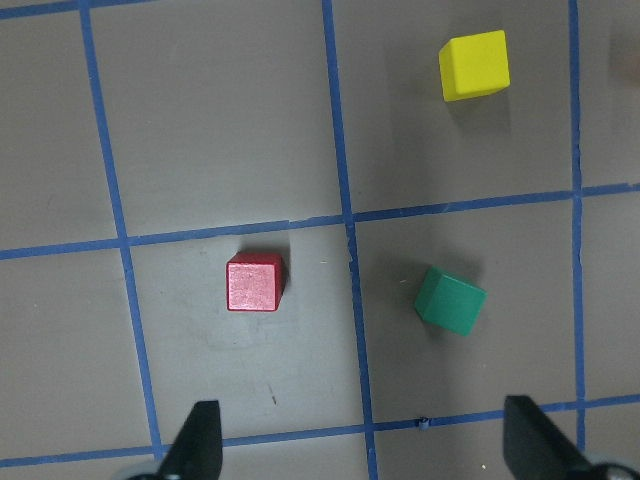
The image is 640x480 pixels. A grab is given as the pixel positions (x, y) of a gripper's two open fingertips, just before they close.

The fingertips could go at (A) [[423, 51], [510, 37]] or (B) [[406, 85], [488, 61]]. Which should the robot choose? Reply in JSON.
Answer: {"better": "A", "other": "finger_hits_object"}

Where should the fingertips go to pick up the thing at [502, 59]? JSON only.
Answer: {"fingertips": [[465, 112], [474, 25]]}

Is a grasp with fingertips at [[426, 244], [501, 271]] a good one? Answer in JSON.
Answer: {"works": false, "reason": "misses"}

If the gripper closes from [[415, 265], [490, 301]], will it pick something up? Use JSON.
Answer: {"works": true}

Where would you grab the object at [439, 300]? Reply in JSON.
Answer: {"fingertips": [[408, 283], [482, 315]]}

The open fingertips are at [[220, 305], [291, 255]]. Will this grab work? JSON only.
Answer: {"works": true}

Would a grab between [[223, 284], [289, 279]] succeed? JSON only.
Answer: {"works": true}

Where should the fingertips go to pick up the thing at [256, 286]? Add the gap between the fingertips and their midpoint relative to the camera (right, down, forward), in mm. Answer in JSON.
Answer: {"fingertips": [[221, 280], [290, 280]], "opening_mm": 70, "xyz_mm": [-68, 40, 471]}

